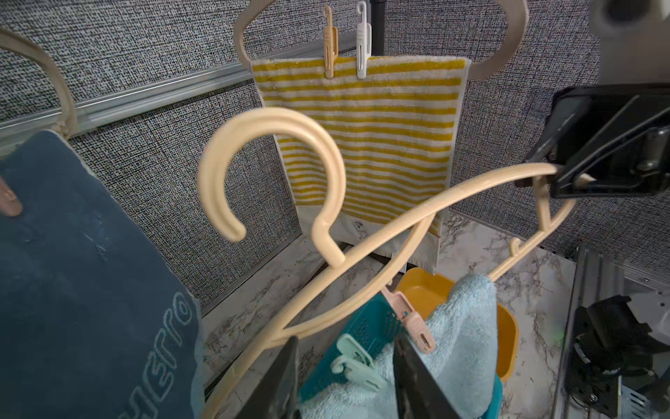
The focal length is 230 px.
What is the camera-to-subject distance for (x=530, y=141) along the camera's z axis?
61.7 centimetres

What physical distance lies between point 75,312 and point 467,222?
2.785 feet

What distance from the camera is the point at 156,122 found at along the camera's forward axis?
436 mm

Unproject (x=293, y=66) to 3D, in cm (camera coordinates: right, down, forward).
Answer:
(-7.4, -20.9, 35.6)

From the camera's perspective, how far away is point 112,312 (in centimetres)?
23.0

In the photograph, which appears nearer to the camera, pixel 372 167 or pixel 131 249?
pixel 131 249

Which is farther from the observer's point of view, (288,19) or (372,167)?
(288,19)

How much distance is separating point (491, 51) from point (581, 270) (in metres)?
0.576

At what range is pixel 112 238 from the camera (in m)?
0.248

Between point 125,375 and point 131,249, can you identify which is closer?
point 125,375

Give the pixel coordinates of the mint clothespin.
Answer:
(353, 362)

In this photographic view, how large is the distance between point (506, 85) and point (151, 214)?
873 millimetres

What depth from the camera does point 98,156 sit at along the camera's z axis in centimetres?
39.9

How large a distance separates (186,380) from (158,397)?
0.047 m

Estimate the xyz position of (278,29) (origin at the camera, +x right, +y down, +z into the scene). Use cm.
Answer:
(-15.0, -40.3, 54.7)

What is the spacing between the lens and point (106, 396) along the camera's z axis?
206mm

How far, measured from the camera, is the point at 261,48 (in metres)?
0.537

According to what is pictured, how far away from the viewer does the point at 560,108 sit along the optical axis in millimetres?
185
